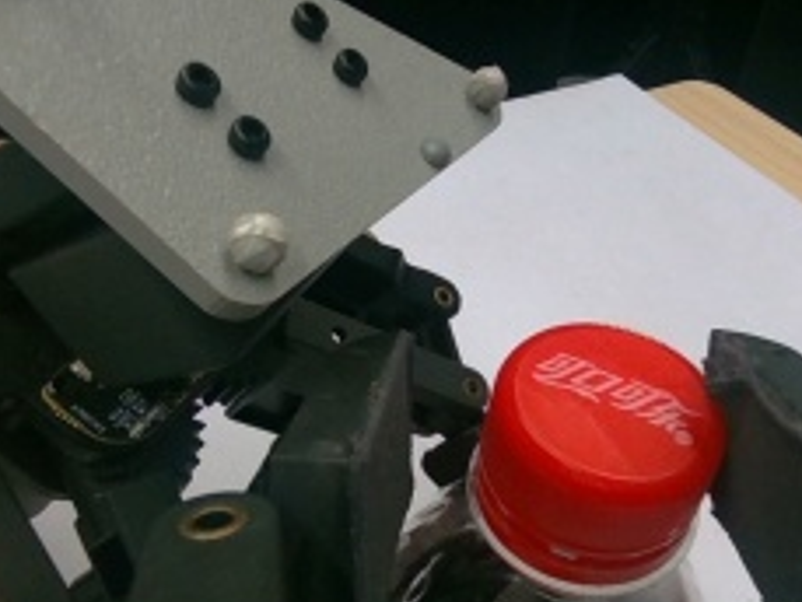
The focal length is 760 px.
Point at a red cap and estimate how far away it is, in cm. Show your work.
Position in the image: (604, 432)
Edges: (487, 420), (703, 492)
Apparent size = √((703 − 487)² + (492 − 420)²) = 228 px
True size ≈ 2.7 cm
Distance = focal length × true size / apparent size = 760 × 2.7 / 228 = 9.0 cm
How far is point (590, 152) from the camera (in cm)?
50.6
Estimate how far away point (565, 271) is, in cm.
41.6
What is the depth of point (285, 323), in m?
0.146
